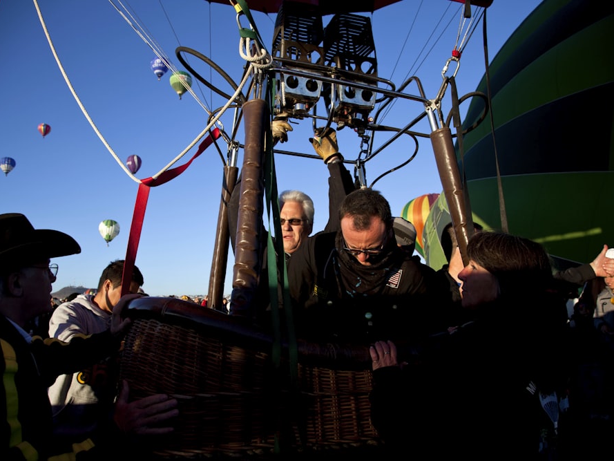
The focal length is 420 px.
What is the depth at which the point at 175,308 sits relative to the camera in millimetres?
971

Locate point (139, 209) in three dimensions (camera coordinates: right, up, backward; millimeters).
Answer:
(-629, 80, -1568)

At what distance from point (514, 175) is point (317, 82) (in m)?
4.78

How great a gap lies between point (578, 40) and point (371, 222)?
579 centimetres

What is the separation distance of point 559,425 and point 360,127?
8.05 ft

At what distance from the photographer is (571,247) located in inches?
203

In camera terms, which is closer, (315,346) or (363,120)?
(315,346)

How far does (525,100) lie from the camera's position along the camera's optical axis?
6.25 m

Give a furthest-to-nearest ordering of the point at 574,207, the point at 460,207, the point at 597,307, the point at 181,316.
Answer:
1. the point at 574,207
2. the point at 597,307
3. the point at 460,207
4. the point at 181,316

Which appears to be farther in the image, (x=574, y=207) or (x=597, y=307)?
(x=574, y=207)

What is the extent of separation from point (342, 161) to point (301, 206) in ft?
1.61

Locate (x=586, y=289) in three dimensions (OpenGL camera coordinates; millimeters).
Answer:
(2813, -592, -4308)

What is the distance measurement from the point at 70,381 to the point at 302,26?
92.0 inches

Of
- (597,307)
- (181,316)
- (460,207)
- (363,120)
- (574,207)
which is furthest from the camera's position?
(574,207)

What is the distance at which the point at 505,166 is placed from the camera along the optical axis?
20.7ft

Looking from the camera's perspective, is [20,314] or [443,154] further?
[443,154]

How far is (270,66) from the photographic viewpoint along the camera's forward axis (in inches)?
59.9

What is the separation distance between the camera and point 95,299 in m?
2.56

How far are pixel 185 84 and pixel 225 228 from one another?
94 cm

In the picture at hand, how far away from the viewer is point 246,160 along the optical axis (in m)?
1.35

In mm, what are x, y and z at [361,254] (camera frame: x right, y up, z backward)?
(228, -101, -1768)

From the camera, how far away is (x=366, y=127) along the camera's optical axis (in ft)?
8.80

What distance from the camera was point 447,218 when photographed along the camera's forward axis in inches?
263
